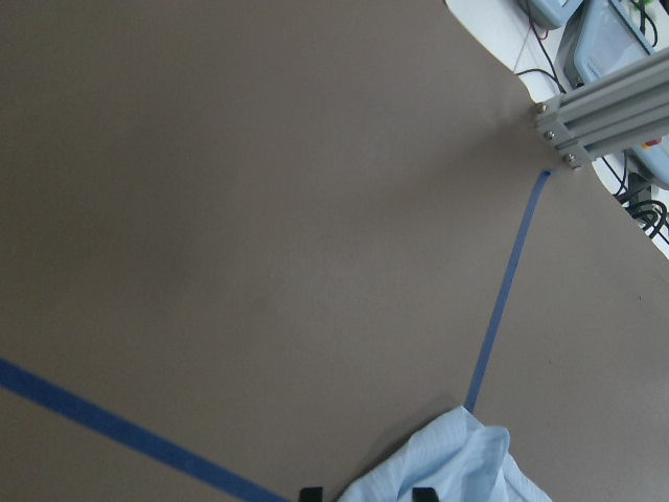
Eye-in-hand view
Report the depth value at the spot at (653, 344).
19.6 inches
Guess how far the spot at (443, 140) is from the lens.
15.0 inches
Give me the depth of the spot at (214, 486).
9.5 inches
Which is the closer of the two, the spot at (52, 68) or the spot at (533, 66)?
The spot at (52, 68)
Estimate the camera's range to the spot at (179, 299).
9.8 inches
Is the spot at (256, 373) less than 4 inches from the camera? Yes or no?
No
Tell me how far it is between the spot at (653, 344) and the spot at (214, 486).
18.3 inches
